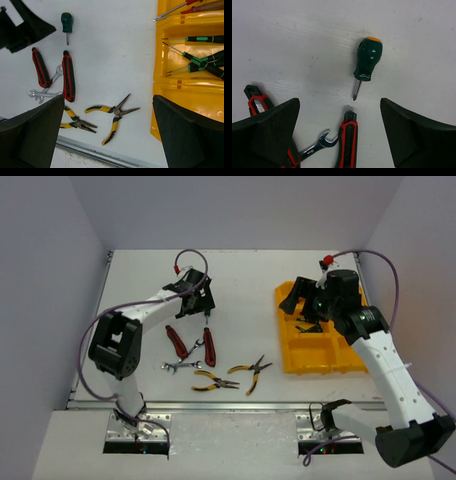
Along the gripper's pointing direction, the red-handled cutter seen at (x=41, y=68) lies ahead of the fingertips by 11.0 inches.
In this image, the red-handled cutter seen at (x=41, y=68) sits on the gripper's left.
